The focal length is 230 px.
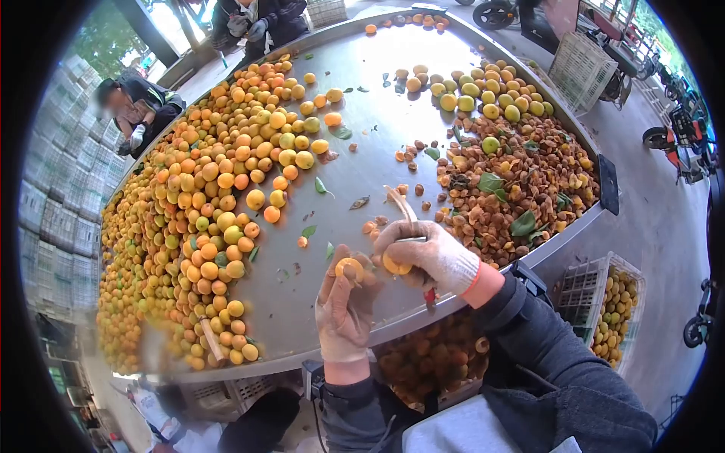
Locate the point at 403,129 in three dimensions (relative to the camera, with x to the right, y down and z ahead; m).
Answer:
(0.074, -0.237, 0.518)

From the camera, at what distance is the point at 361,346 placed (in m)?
0.272

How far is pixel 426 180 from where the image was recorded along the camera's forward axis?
0.473 meters

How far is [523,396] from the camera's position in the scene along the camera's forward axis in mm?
180

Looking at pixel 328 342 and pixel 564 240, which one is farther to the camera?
pixel 564 240

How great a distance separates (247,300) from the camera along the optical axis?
45.4 cm

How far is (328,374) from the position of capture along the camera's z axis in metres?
0.269

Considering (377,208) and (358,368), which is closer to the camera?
(358,368)

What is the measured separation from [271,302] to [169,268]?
34.8 centimetres

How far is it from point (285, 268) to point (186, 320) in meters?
0.342

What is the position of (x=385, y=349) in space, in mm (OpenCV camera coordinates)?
(33, 336, 582)

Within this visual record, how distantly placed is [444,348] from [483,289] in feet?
1.099

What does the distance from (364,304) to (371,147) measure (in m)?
0.365

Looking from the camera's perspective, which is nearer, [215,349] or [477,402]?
[477,402]

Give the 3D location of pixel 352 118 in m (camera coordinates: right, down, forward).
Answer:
(-0.054, -0.284, 0.549)

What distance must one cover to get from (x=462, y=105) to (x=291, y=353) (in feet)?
2.316

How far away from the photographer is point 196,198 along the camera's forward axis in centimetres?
48.0

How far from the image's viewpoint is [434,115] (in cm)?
53.4

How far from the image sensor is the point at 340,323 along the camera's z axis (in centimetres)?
26.9

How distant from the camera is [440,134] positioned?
510mm

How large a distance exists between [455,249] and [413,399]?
51.7 centimetres
